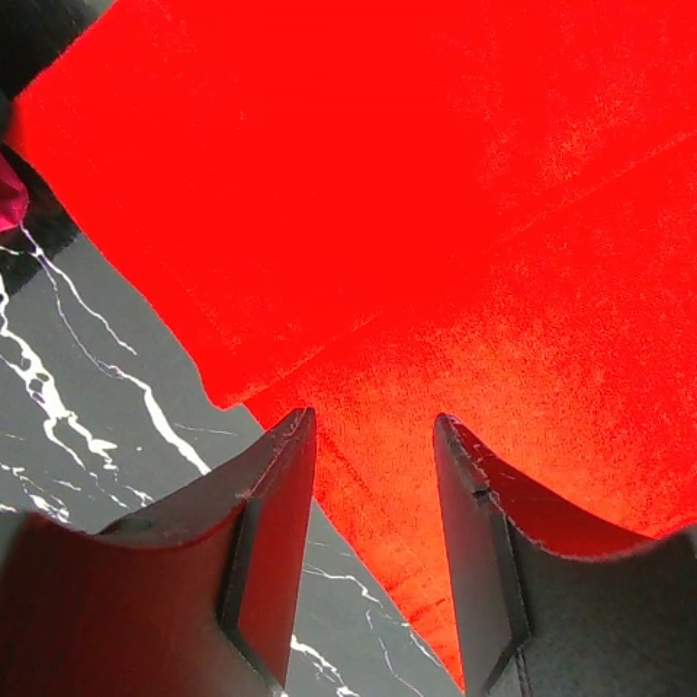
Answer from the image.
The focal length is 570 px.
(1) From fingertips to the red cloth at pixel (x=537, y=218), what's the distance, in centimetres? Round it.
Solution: 7 cm
